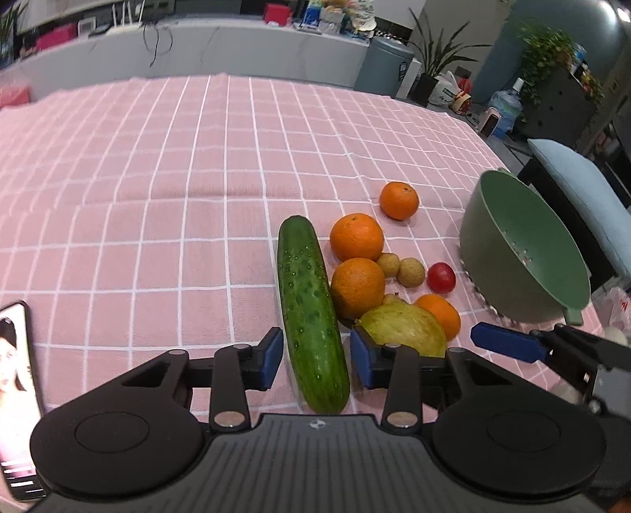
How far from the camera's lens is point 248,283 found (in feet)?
0.757

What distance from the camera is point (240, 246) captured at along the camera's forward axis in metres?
0.249

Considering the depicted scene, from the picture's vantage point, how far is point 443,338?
181 millimetres

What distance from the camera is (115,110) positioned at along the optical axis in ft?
1.070

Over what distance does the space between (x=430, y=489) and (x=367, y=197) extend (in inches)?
12.37

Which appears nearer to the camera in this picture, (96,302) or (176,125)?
(96,302)

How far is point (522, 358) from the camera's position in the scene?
154 mm

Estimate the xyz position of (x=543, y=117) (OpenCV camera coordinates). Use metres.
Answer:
(2.093, -1.355, 1.845)

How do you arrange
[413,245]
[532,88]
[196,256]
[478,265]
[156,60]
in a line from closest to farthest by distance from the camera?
[196,256], [478,265], [413,245], [156,60], [532,88]

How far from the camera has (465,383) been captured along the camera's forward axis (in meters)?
0.072

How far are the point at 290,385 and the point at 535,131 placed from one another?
3.060 m

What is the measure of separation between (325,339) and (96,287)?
189mm

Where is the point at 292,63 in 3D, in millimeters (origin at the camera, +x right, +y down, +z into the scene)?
(-133, -1118, 1366)

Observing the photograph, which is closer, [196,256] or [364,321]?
[364,321]

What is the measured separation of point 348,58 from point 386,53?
0.868 ft

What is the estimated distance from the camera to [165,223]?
0.241m

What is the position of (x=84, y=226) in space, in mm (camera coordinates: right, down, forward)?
(-220, -36, 215)

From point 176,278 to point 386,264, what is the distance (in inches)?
7.01

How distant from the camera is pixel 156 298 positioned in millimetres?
203

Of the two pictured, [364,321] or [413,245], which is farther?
[413,245]

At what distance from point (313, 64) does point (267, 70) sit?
0.260 m

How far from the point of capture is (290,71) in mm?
1407

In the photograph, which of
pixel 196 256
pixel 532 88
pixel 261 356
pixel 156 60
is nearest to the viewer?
pixel 261 356
